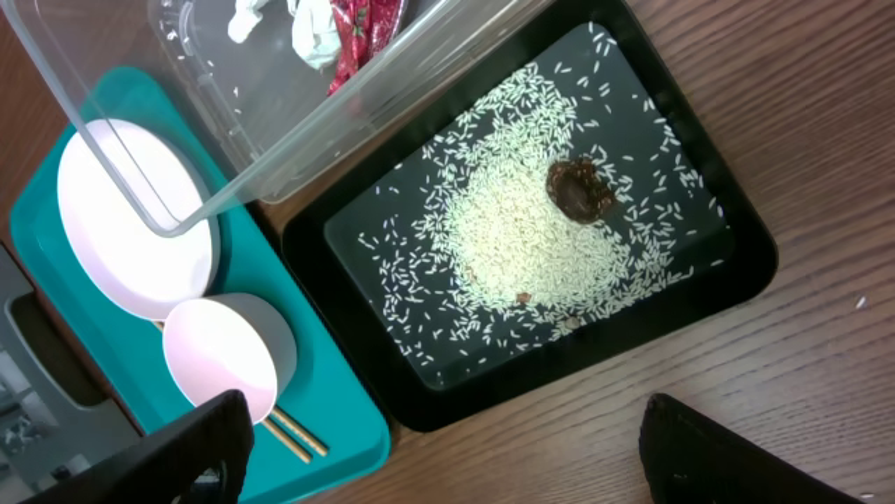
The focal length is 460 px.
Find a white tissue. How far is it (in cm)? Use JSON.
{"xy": [315, 41], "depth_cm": 28.7}
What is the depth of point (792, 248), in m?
0.259
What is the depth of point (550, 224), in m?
0.295
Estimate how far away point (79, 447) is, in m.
0.491
